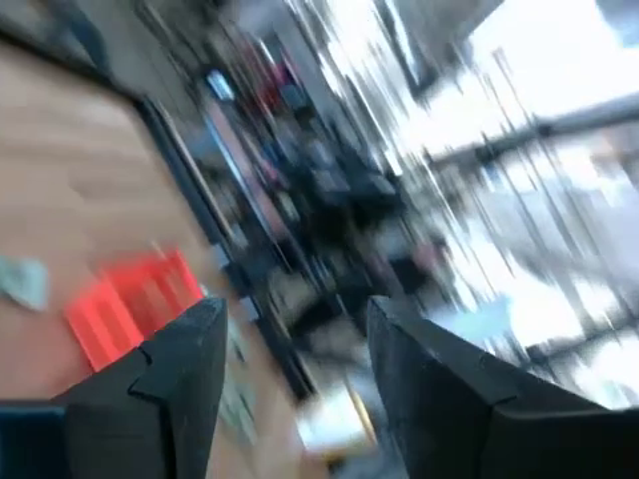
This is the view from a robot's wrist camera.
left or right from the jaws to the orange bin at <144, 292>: left
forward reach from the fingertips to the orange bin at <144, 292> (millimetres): 308
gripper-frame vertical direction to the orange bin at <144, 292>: down
